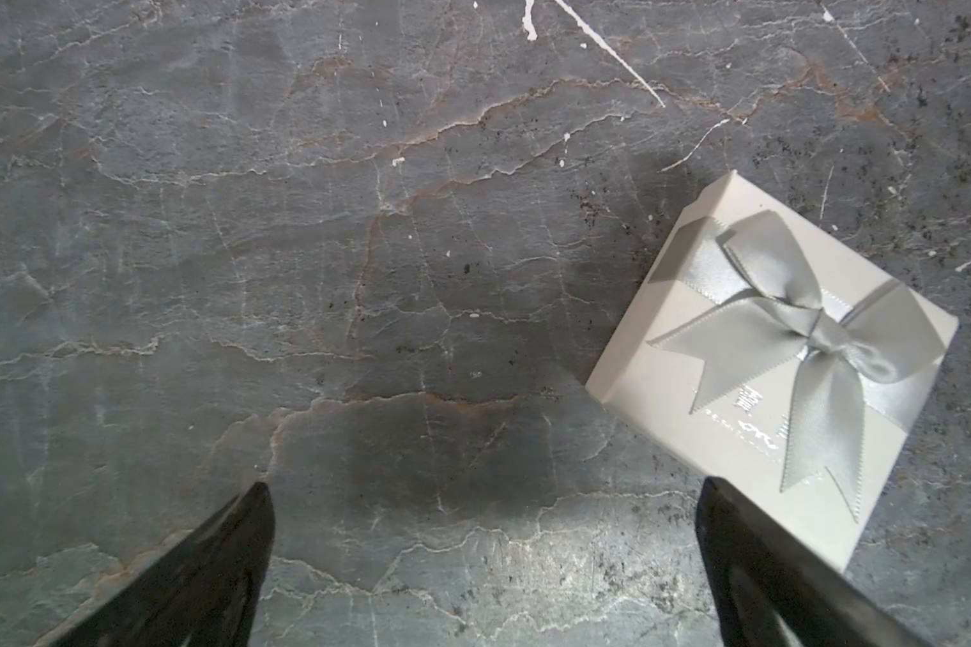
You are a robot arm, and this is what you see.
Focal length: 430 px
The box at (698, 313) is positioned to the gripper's right.
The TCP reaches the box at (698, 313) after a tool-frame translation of 5.9 cm right, 2.4 cm up and 3.8 cm forward.
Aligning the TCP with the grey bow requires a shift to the right.
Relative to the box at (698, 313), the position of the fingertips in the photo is lower.
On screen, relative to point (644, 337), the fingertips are lower.
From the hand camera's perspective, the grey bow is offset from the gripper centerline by 1.8 cm up.
